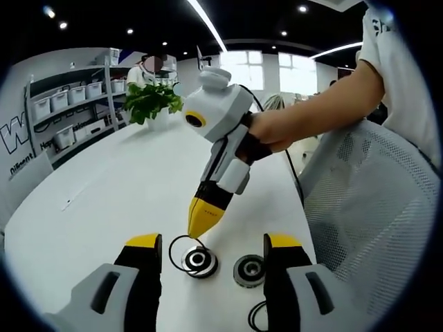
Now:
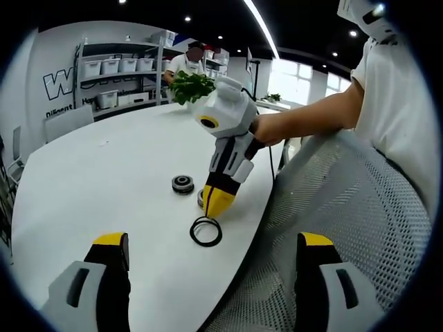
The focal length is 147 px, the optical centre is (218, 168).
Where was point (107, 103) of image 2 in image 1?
[65, 142]
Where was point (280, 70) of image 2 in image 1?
[230, 62]
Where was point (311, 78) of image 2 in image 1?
[262, 62]
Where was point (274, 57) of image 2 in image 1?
[221, 50]
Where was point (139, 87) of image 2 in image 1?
[93, 116]
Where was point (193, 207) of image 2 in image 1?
[235, 291]
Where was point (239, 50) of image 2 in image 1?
[185, 53]
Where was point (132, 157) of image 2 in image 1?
[104, 223]
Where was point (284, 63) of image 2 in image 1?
[233, 55]
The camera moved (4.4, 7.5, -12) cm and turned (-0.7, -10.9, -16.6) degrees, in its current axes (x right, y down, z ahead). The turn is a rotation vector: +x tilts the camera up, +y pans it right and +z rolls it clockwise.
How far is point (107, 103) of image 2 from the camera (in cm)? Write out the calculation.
In image 1: (65, 142)
Lens distortion: too large to triangulate
Depth: about 162.6 cm
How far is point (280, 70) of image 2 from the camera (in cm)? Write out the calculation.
In image 1: (230, 62)
Lens distortion: too large to triangulate
Depth: about 432.8 cm
